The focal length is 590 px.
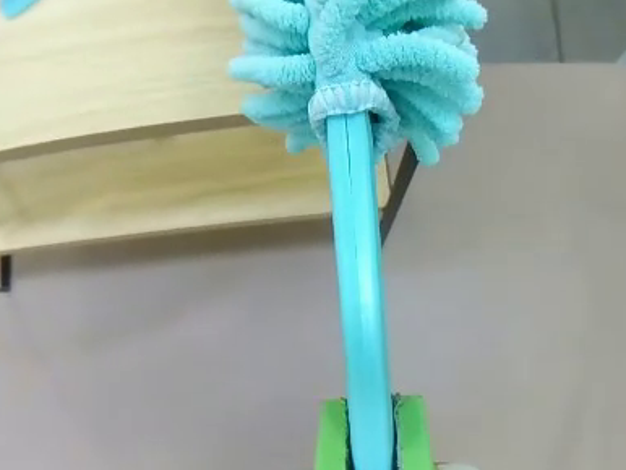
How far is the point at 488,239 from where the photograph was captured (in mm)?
589

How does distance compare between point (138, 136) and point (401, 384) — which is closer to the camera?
point (138, 136)

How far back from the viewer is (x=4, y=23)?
10.57 inches

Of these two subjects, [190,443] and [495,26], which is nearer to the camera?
[190,443]

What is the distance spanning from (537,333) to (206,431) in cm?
34.7

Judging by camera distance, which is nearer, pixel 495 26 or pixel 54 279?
pixel 54 279

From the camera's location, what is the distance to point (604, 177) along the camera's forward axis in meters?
0.60

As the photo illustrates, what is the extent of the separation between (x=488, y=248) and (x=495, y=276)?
2.9 cm

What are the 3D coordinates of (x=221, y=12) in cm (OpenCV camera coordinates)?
(-4.4, -10.6, 26.4)

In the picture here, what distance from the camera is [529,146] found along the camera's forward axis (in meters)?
0.61

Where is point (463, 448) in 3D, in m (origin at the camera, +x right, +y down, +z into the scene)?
(0.147, 0.209, 0.540)

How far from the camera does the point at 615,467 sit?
530 mm

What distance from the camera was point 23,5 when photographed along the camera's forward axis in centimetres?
27.1

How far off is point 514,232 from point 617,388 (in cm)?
20.1

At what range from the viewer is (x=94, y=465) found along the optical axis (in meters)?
0.54

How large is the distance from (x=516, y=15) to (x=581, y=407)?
4.424ft

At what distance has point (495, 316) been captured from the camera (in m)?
0.57

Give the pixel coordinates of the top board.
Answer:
(51, 76)

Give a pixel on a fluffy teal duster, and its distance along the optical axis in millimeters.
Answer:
(349,2), 117 millimeters
